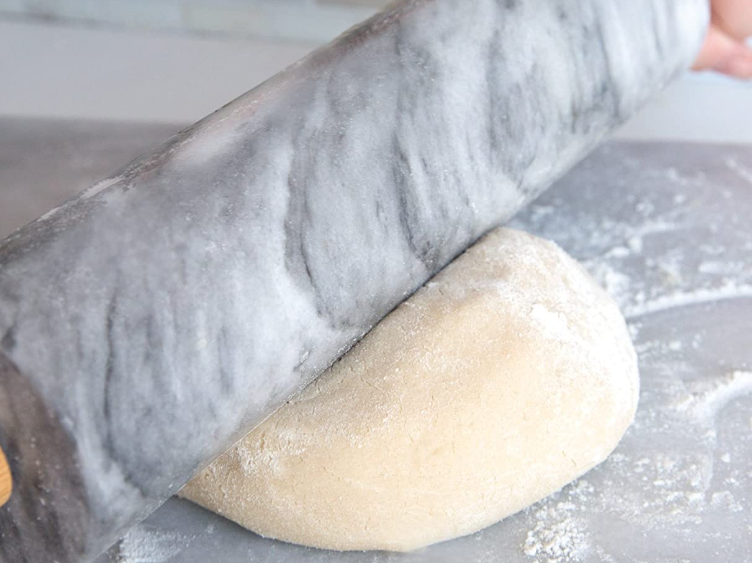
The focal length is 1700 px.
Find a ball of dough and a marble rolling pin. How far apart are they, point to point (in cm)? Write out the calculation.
Ball of dough: at (442, 410), depth ≈ 43.0 cm
Marble rolling pin: at (293, 221), depth ≈ 40.8 cm
Gap in the image plane ≈ 6.1 cm
Depth gap = 43.0 - 40.8 = 2.2 cm
Distance = √(gap in the image plane² + depth gap²) = √(6.1² + 2.2²) = 6.5 cm
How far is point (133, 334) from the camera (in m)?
0.380
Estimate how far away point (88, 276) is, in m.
0.381
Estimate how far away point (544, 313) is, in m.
0.450
